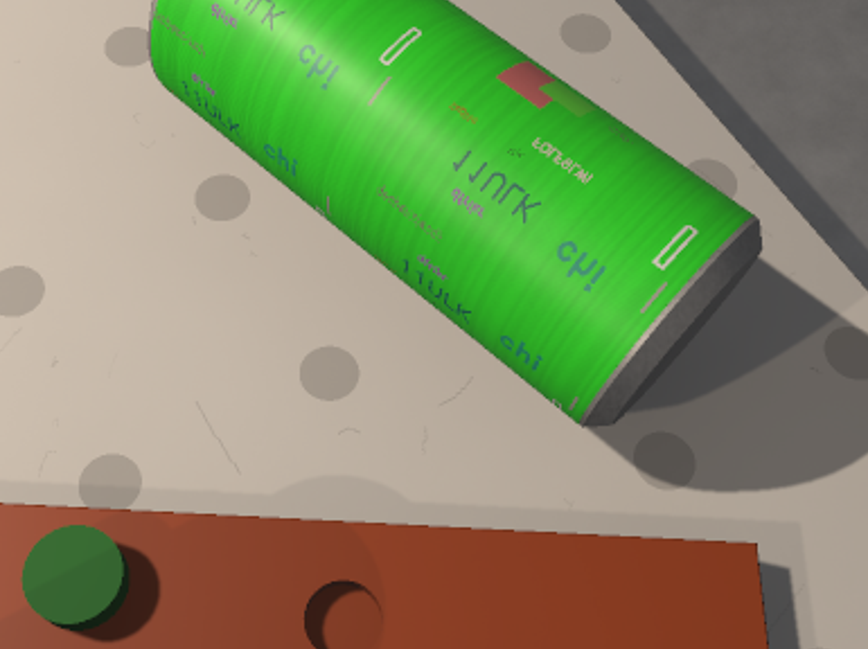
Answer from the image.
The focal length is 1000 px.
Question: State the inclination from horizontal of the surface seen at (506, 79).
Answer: About 13 deg

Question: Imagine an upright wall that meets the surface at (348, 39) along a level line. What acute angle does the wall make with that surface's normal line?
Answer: About 18 deg

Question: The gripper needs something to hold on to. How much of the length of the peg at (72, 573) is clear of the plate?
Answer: About 0.3 inches

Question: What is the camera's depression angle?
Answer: About 62 deg

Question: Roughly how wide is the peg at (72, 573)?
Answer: About 0.7 inches

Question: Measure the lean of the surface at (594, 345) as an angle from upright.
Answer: About 33 deg

